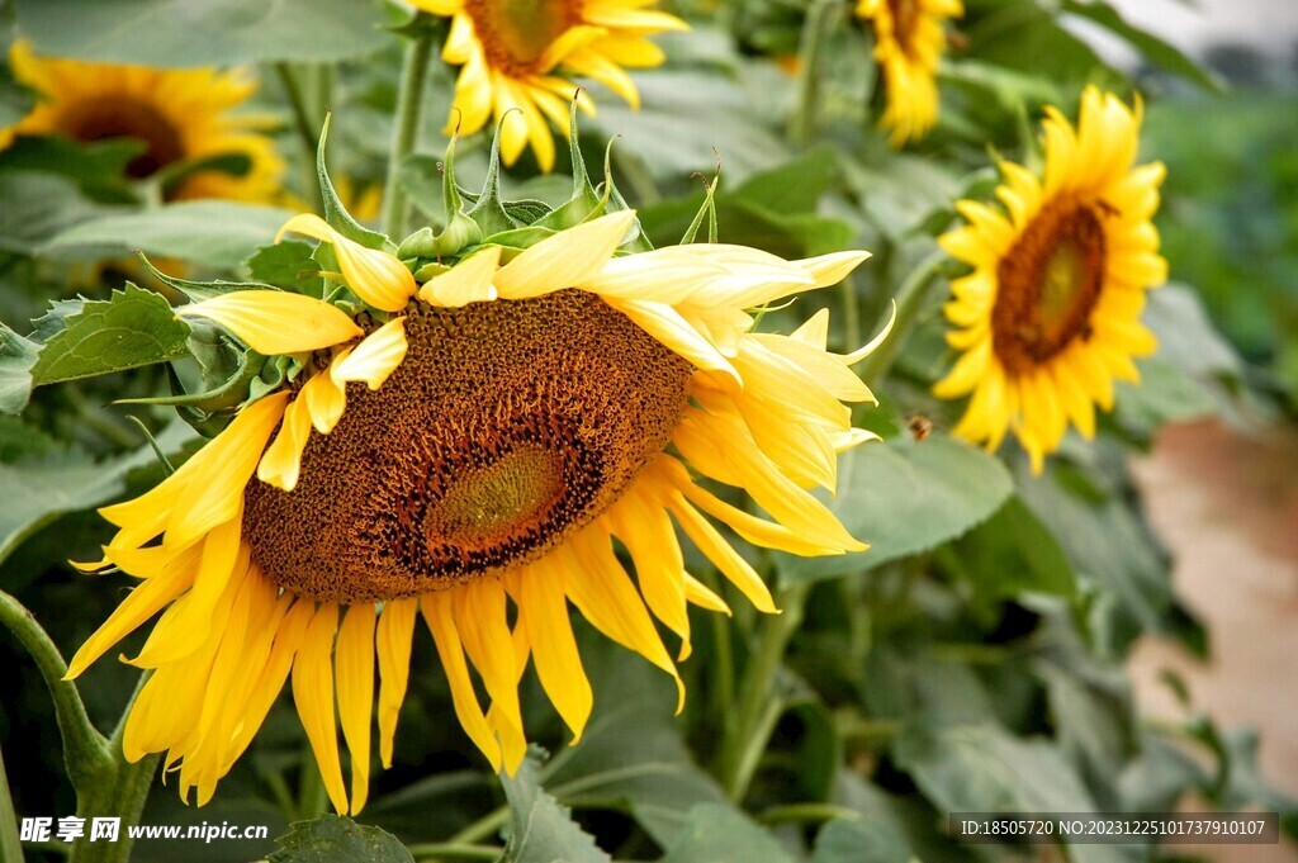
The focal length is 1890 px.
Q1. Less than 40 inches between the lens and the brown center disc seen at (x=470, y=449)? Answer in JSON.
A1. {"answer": true}

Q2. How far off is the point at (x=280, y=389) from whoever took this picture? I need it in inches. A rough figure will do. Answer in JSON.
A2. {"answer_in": 20}

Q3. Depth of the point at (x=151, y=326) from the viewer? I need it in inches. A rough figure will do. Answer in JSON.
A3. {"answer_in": 20}

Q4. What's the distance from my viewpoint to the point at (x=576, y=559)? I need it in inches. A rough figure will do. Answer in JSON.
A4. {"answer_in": 23}

